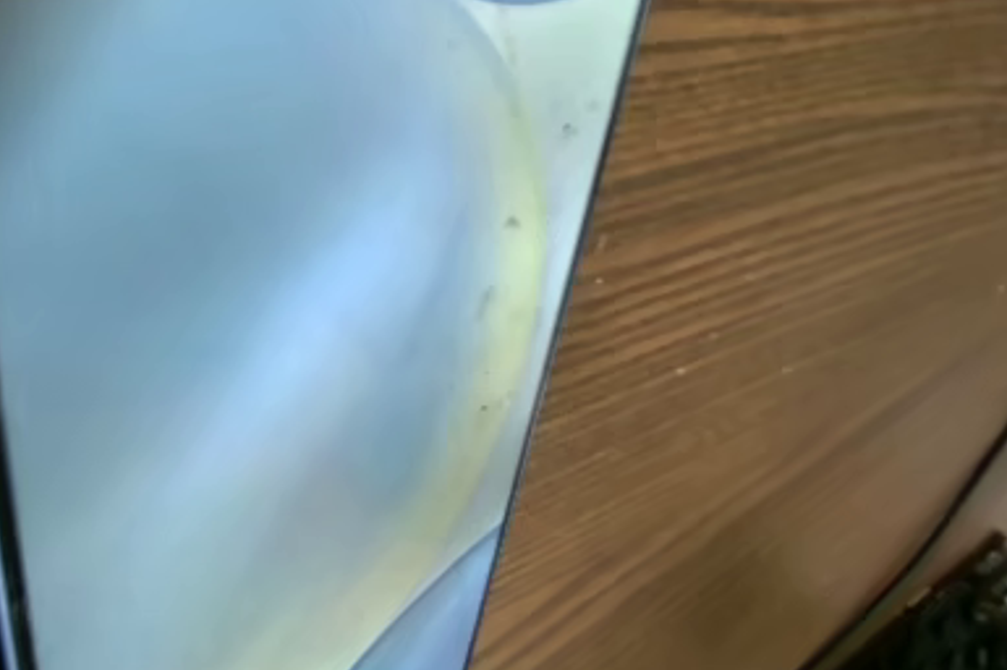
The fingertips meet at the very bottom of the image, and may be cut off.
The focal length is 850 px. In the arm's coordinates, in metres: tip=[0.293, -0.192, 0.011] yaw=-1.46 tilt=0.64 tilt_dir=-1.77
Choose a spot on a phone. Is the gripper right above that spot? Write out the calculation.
Phone: pixel (270, 66)
Where the gripper would land: (368, 548)
Error right in the picture ≈ -0.006 m
Error up in the picture ≈ 0.061 m
Picture right, in the arm's axes = (cos(yaw), sin(yaw)) = (cos(-1.46), sin(-1.46)) = (0.111, -0.994)
Picture up, in the arm's axes = (-sin(yaw), cos(yaw)) = (0.994, 0.111)
Move = error right × picture right + error up × picture up = -0.006 × (0.111, -0.994) + 0.061 × (0.994, 0.111) = (0.060, 0.013) m
Goal = tip + move = (0.293, -0.192) + (0.060, 0.013) = (0.353, -0.179) m
Length of the move = √(0.060² + 0.013²) = 0.061 m
Lined up (within 0.02 m)? 0.061 ≥ 0.02, so no
